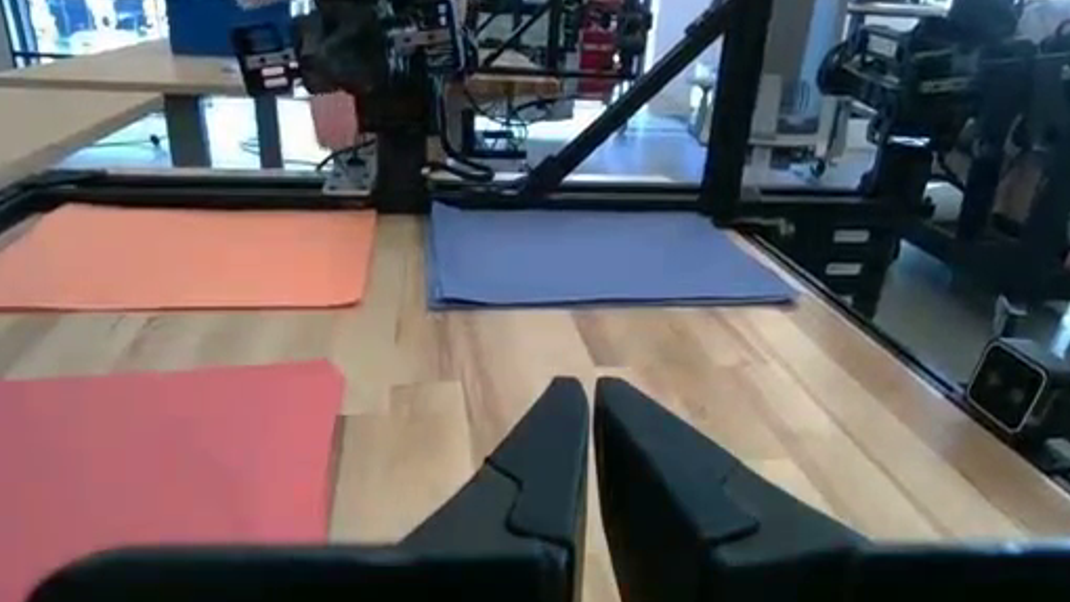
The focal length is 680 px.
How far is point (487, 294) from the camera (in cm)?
57.3
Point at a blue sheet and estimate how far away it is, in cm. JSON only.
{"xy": [517, 259], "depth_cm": 65.8}
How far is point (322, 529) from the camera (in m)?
0.30
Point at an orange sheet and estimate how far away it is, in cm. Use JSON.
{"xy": [101, 259], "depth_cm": 59.7}
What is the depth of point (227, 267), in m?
0.60
